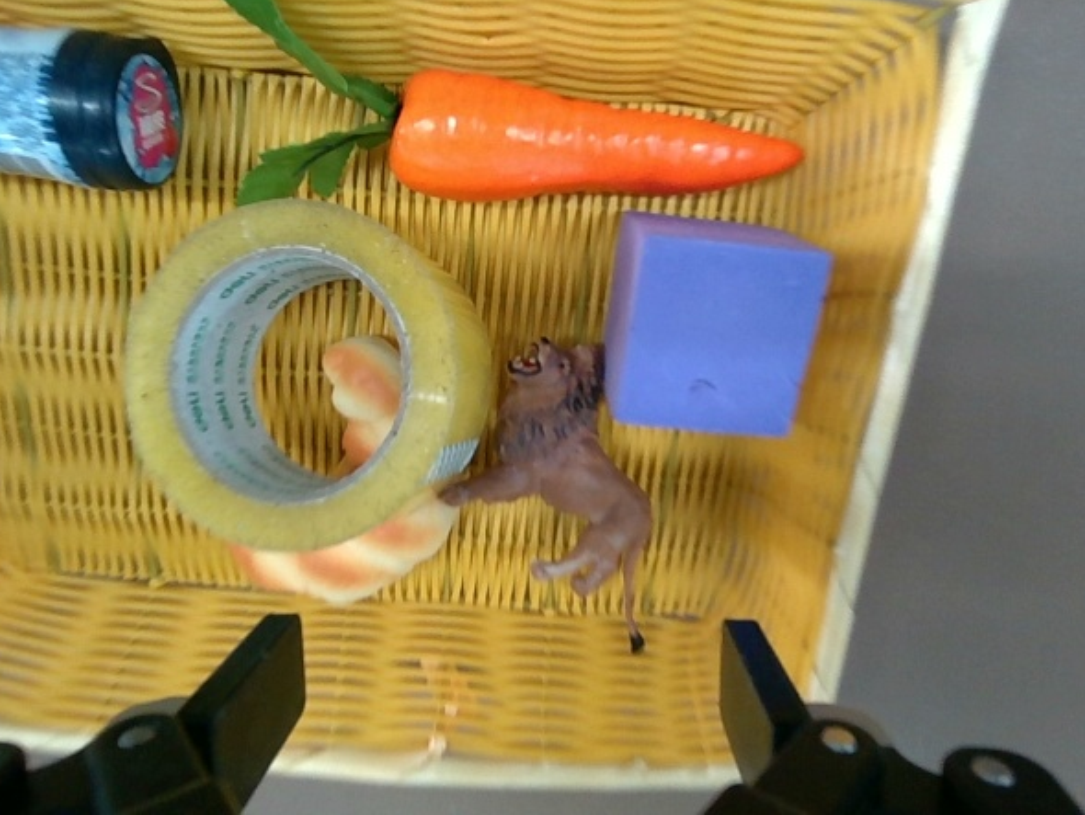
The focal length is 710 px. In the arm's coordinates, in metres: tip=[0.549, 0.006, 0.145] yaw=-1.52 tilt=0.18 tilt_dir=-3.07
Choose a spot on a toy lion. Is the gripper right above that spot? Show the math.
Toy lion: at (554, 457)
Spot straight below the gripper: (531, 450)
Gap right in the image ≈ 0.009 m
Gap up in the image ≈ -0.003 m
Image right, in the arm's axes = (cos(yaw), sin(yaw)) = (cos(-1.52), sin(-1.52)) = (0.051, -0.999)
Image up, in the arm's axes = (-sin(yaw), cos(yaw)) = (0.999, 0.051)
Move = gap right × image right + gap up × image up = 0.009 × (0.051, -0.999) + (-0.003) × (0.999, 0.051) = (-0.003, -0.009) m
Target = tip + move = (0.549, 0.006) + (-0.003, -0.009) = (0.546, -0.003) m
Length of the move = √((-0.003)² + (-0.009)²) = 0.009 m
Lined up (within 0.02 m)? 0.009 < 0.02, so yes
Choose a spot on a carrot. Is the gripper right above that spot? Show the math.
Carrot: at (477, 138)
Spot straight below the gripper: (531, 450)
Gap right in the image ≈ -0.014 m
Gap up in the image ≈ 0.111 m
Image right, in the arm's axes = (cos(yaw), sin(yaw)) = (cos(-1.52), sin(-1.52)) = (0.051, -0.999)
Image up, in the arm's axes = (-sin(yaw), cos(yaw)) = (0.999, 0.051)
Move = gap right × image right + gap up × image up = -0.014 × (0.051, -0.999) + 0.111 × (0.999, 0.051) = (0.110, 0.020) m
Target = tip + move = (0.549, 0.006) + (0.110, 0.020) = (0.659, 0.026) m
Length of the move = √(0.110² + 0.020²) = 0.112 m
Lined up (within 0.02 m)? 0.112 ≥ 0.02, so no
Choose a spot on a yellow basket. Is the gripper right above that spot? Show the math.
Yellow basket: at (473, 672)
Spot straight below the gripper: (531, 450)
Gap right in the image ≈ -0.027 m
Gap up in the image ≈ -0.105 m
Image right, in the arm's axes = (cos(yaw), sin(yaw)) = (cos(-1.52), sin(-1.52)) = (0.051, -0.999)
Image up, in the arm's axes = (-sin(yaw), cos(yaw)) = (0.999, 0.051)
Move = gap right × image right + gap up × image up = -0.027 × (0.051, -0.999) + (-0.105) × (0.999, 0.051) = (-0.106, 0.022) m
Target = tip + move = (0.549, 0.006) + (-0.106, 0.022) = (0.443, 0.028) m
Length of the move = √((-0.106)² + 0.022²) = 0.108 m
Lined up (within 0.02 m)? 0.108 ≥ 0.02, so no
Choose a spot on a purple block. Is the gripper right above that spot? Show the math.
Purple block: at (714, 298)
Spot straight below the gripper: (531, 450)
Gap right in the image ≈ 0.060 m
Gap up in the image ≈ 0.062 m
Image right, in the arm's axes = (cos(yaw), sin(yaw)) = (cos(-1.52), sin(-1.52)) = (0.051, -0.999)
Image up, in the arm's axes = (-sin(yaw), cos(yaw)) = (0.999, 0.051)
Move = gap right × image right + gap up × image up = 0.060 × (0.051, -0.999) + 0.062 × (0.999, 0.051) = (0.065, -0.057) m
Target = tip + move = (0.549, 0.006) + (0.065, -0.057) = (0.614, -0.051) m
Length of the move = √(0.065² + (-0.057)²) = 0.086 m
Lined up (within 0.02 m)? 0.086 ≥ 0.02, so no
